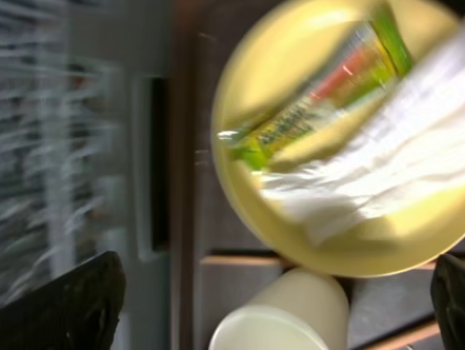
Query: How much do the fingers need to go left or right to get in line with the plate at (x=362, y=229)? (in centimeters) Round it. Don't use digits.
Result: Six centimetres right.
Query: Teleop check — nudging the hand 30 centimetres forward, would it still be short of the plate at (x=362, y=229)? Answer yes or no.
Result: No.
